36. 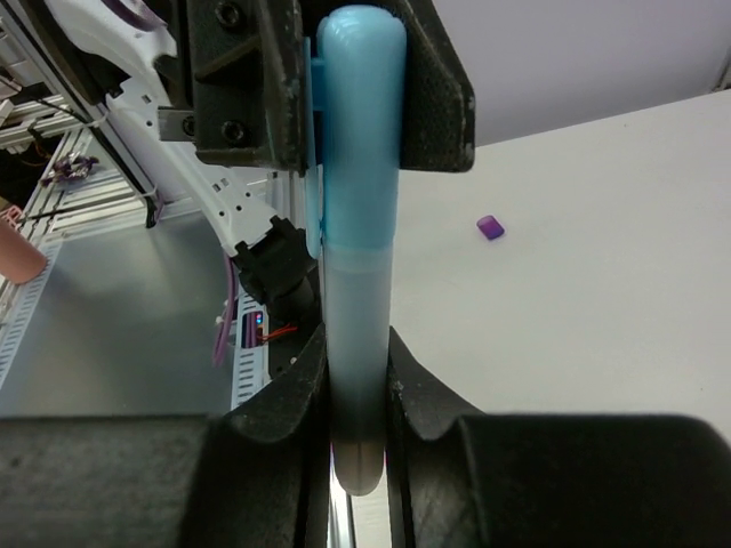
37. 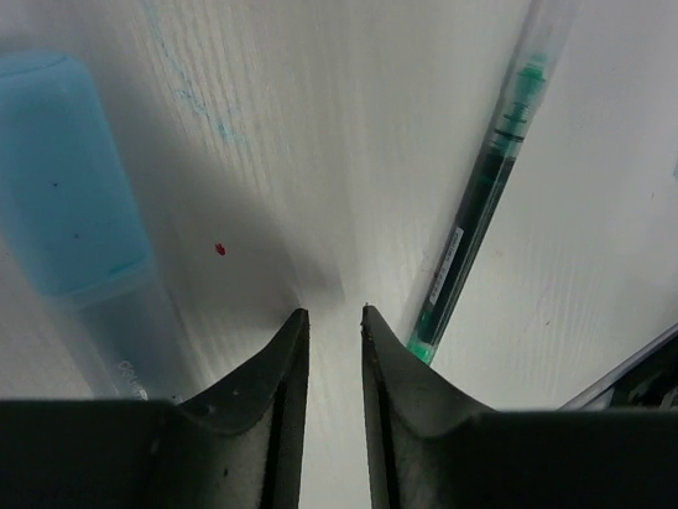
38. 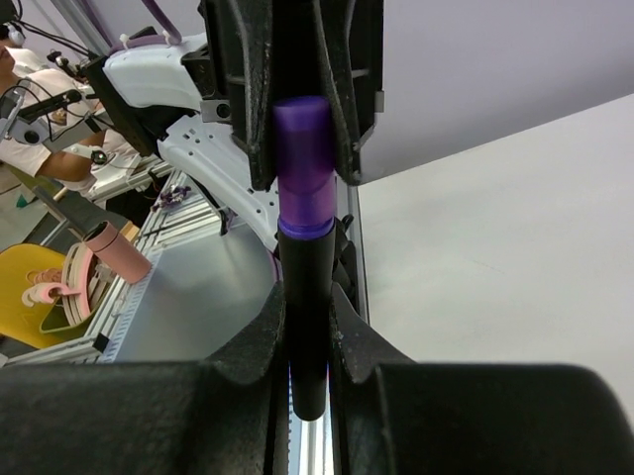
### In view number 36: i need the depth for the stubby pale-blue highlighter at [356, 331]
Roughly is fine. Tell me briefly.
I'd say 10 centimetres.

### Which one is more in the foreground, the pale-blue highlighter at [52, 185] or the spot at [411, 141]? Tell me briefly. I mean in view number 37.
I'd say the pale-blue highlighter at [52, 185].

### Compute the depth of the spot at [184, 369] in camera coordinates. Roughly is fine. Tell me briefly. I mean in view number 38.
It's about 3 centimetres away.

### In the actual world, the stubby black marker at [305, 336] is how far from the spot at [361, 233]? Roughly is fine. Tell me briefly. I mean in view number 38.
Estimated: 53 centimetres.

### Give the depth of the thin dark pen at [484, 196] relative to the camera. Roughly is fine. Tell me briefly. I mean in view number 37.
16 centimetres, roughly.

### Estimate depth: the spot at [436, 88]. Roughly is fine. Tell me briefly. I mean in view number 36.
Somewhere near 7 centimetres.

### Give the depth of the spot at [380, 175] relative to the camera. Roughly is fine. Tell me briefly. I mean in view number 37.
Around 14 centimetres.

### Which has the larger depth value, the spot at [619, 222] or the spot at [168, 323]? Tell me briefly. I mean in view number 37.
It would be the spot at [619, 222].

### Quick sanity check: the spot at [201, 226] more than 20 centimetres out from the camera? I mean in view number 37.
nope

